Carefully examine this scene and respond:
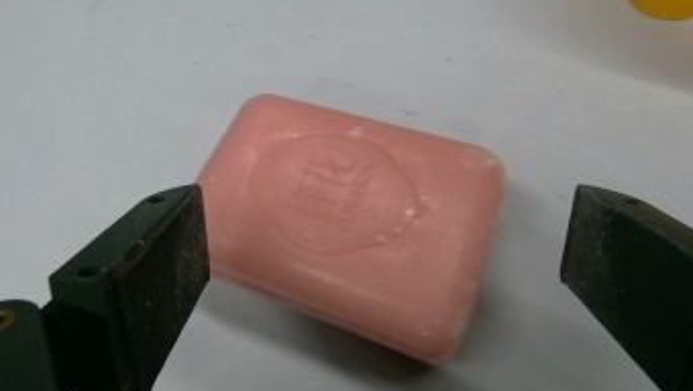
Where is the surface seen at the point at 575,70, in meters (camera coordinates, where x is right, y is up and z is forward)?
(0.079, 0.043, 0.150)

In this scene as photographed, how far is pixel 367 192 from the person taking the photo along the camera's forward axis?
11.7 cm

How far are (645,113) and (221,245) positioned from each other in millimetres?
136

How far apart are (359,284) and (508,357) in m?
0.044

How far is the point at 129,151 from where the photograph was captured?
16.1 centimetres

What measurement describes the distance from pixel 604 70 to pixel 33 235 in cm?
20.2

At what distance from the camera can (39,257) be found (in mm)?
146

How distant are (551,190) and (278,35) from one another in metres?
0.118

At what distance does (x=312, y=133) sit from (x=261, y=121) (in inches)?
0.67

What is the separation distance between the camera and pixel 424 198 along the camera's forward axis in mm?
115

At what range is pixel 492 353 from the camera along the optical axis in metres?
0.114

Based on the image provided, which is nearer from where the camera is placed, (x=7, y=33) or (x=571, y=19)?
(x=571, y=19)

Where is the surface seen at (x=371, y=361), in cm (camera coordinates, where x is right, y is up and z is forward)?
(0.7, -4.4, 11.7)

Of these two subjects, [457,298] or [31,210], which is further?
[31,210]

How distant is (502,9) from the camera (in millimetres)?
167

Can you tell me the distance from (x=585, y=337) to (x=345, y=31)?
0.132 meters

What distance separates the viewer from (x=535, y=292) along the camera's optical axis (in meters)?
0.120

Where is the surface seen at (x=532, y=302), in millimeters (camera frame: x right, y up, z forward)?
(50, -29, 119)

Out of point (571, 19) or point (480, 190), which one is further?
point (571, 19)

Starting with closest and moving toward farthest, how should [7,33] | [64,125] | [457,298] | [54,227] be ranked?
[457,298]
[54,227]
[64,125]
[7,33]

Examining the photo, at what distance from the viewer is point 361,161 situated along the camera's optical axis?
121 millimetres

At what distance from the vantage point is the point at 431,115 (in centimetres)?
15.0

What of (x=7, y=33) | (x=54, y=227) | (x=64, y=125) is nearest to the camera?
(x=54, y=227)
